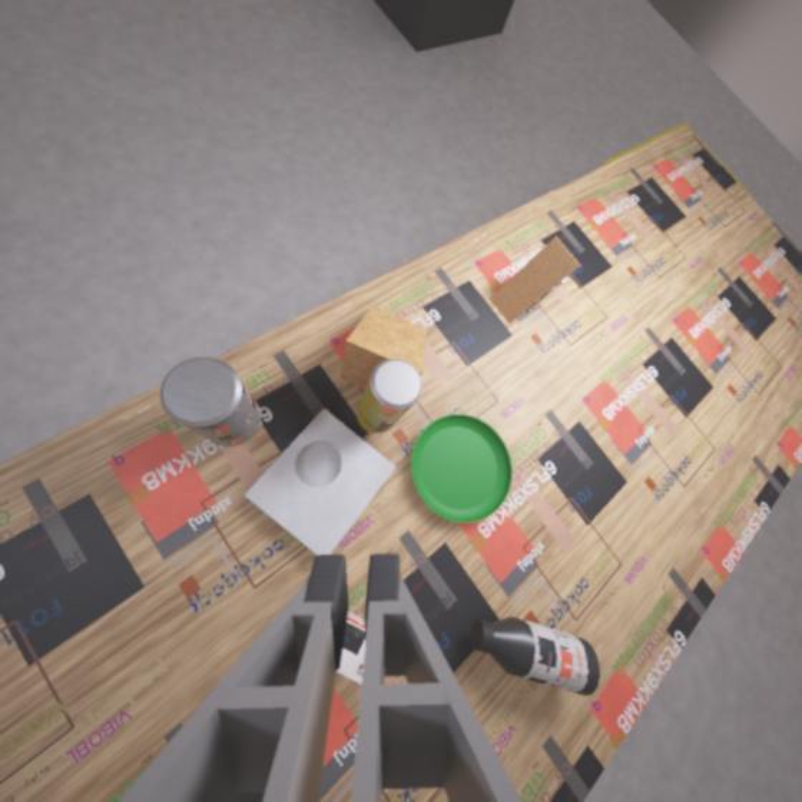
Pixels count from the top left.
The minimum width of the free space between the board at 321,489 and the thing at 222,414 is 0.042 meters.
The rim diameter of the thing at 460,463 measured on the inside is 0.139 meters.
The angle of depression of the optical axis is 69 degrees.
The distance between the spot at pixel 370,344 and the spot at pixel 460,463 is 0.208 meters.
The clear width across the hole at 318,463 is 0.055 meters.
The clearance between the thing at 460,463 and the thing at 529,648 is 0.105 meters.
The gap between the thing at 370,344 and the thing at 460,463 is 0.049 meters.
